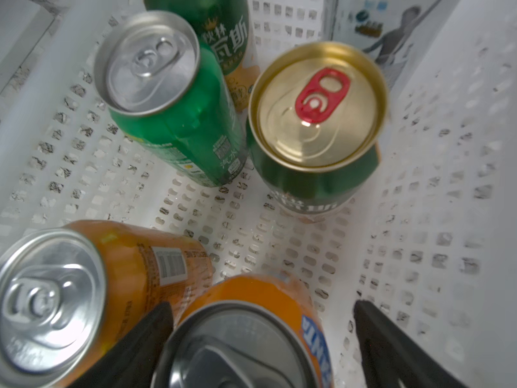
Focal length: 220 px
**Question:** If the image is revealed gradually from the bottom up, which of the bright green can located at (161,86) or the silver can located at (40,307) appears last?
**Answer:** The bright green can

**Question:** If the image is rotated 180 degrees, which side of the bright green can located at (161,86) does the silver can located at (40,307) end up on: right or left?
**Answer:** Right

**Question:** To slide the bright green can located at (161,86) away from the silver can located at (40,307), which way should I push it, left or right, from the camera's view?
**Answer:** Right

